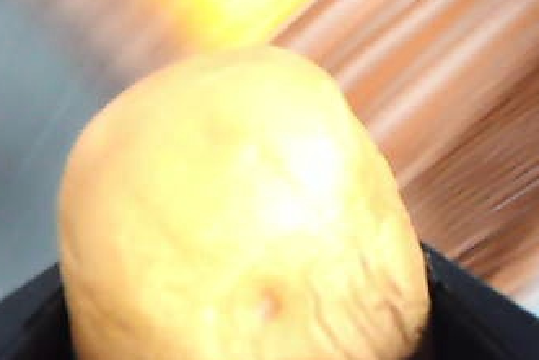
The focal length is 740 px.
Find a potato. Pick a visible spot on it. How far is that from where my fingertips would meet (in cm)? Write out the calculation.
Where the fingertips would meet: pixel (251, 269), depth ≈ 13.3 cm
Potato: pixel (245, 280), depth ≈ 9.2 cm
Ahead = object depth - fingertip depth = 9.2 - 13.3 = -4.1 cm
Right of the fingertips ≈ -0.1 cm
Down from the fingertips ≈ -0.7 cm
Straight-line distance = √(ahead² + right² + down²) = √((-4.1)² + (-0.1)² + (-0.7)²) = 4.2 cm
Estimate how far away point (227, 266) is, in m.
0.09
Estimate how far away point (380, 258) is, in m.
0.10
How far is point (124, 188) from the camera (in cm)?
9.6
